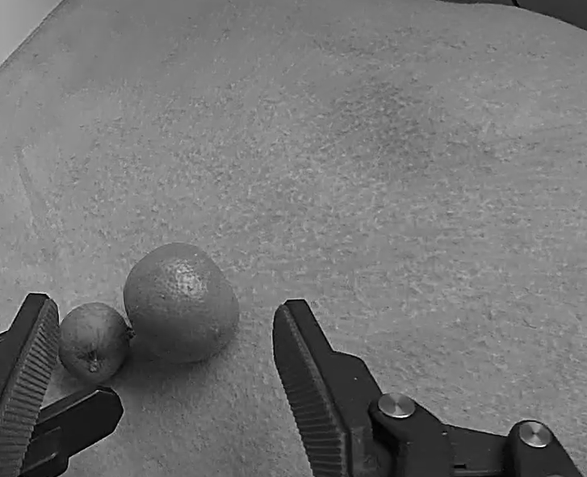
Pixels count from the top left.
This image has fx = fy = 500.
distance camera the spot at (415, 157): ~167 mm.
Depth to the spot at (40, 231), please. ~200 mm.
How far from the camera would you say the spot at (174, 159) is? ~197 mm.
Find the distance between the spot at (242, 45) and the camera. ~215 mm.
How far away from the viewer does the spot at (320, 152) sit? ~180 mm.
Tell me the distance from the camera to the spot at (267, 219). ~174 mm.
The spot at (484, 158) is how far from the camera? ~158 mm.
